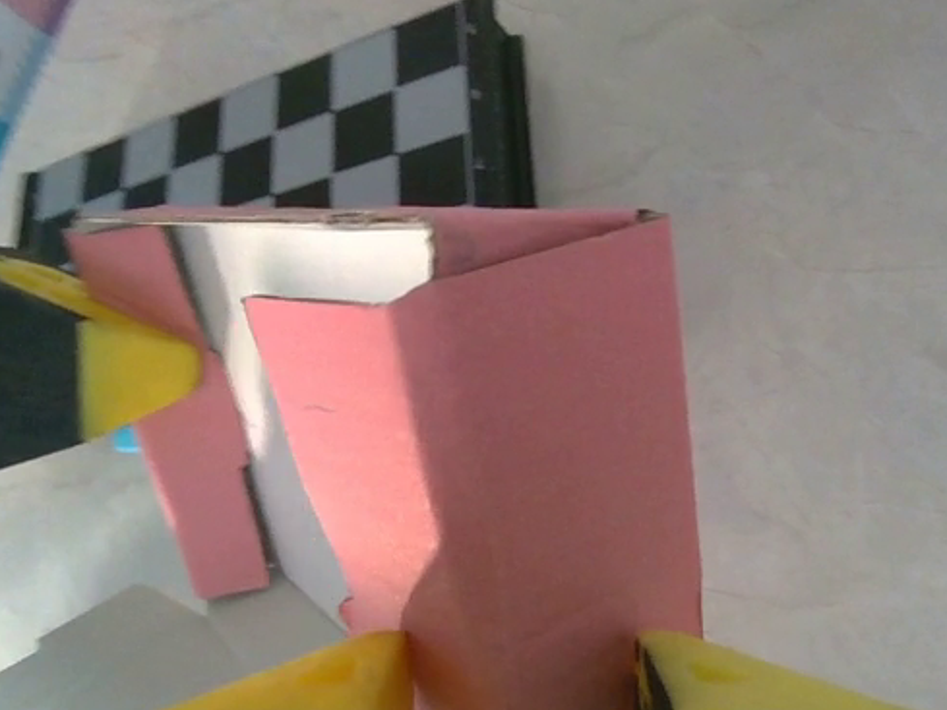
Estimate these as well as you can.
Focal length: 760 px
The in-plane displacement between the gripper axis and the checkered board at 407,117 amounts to 55 millimeters to the left and 24 millimeters up.
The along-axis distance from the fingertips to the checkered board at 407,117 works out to 345 millimeters.
